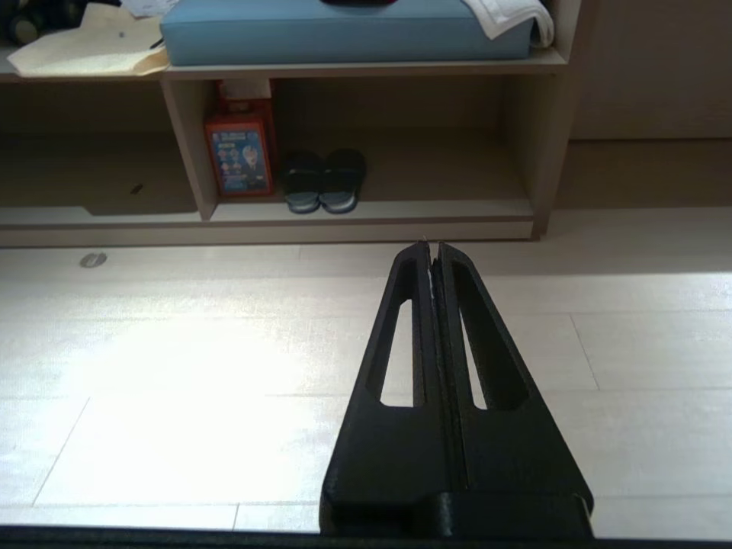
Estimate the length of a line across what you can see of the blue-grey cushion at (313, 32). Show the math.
True size ≈ 69.6 cm
Opposite edges: (162, 32), (530, 32)
Apparent size = 530 − 162 = 368 px
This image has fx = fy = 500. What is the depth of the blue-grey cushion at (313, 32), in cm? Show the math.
Distance = focal length × true size ÷ apparent size = 500 × 69.6 ÷ 368 = 94.6 cm
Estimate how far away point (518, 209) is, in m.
1.212
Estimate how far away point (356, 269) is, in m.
1.158
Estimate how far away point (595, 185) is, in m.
1.418
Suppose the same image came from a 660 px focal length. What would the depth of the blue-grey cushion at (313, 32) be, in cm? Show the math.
Distance = focal length × true size ÷ apparent size = 660 × 69.6 ÷ 368 = 124.8 cm
